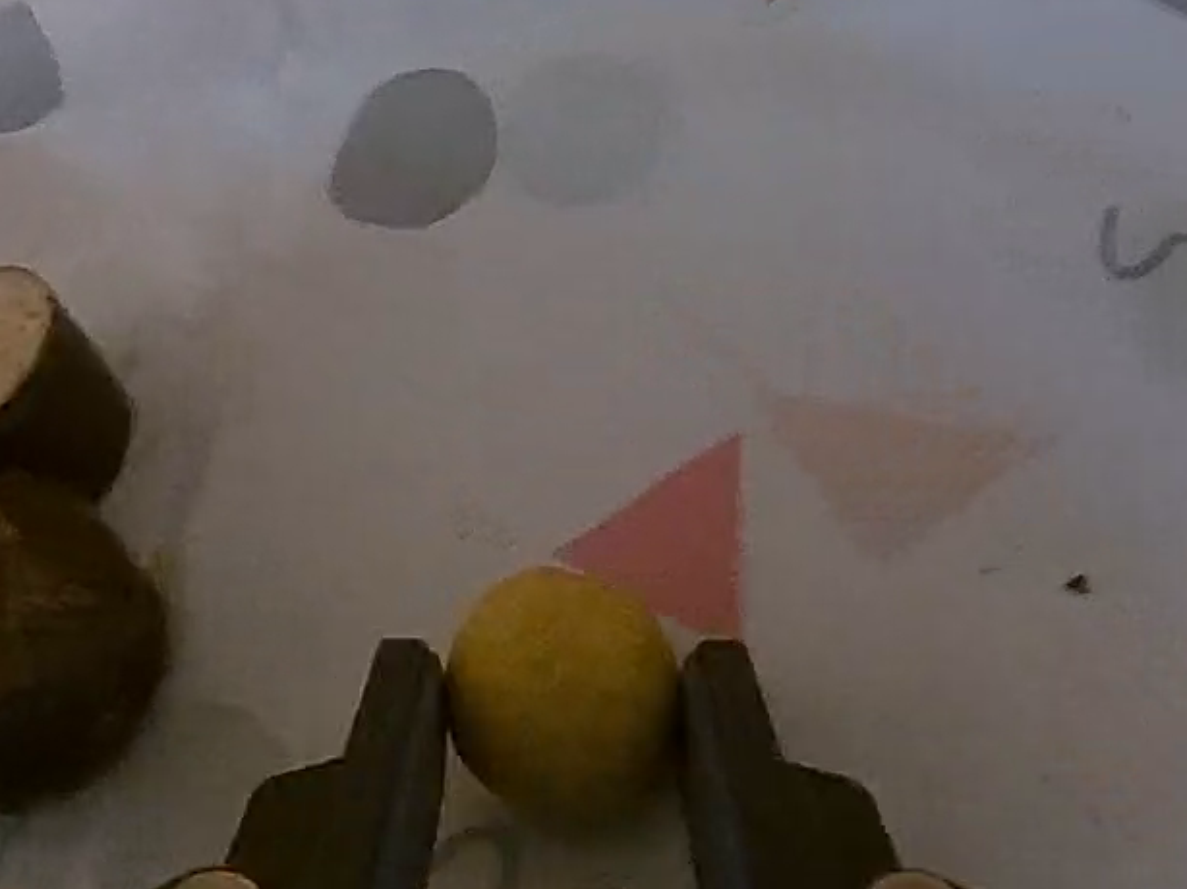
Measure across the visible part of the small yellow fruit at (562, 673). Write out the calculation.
True span ≈ 2.6 cm
Opposite edges: (562, 571), (562, 828)
Span in pixels = 828 - 571 = 257 px
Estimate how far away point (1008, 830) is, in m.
0.108
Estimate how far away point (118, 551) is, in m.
0.140
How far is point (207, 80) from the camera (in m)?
0.209
